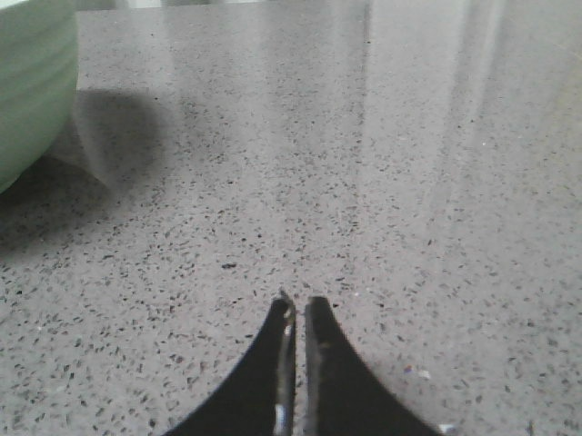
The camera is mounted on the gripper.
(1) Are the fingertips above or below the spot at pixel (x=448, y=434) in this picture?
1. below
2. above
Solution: 2
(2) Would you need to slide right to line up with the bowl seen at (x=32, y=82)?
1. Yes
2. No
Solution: 2
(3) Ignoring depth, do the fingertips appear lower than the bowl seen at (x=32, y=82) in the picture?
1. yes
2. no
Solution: 1
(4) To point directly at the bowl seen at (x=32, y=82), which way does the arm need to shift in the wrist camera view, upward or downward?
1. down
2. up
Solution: 2
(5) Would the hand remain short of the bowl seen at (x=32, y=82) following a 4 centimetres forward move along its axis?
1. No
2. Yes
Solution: 2
